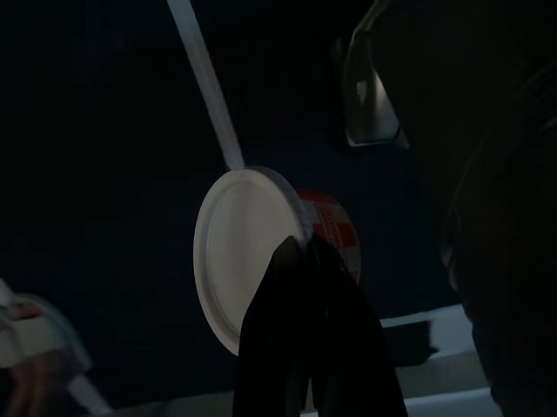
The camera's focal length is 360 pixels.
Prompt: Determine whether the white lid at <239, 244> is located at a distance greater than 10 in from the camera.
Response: no

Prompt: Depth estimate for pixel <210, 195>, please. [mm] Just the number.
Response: 158

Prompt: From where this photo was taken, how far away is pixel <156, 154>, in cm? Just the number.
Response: 50.0

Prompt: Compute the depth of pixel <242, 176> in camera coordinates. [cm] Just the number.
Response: 13.7

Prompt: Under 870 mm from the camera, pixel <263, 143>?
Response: yes

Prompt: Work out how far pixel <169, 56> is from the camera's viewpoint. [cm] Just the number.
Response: 44.3

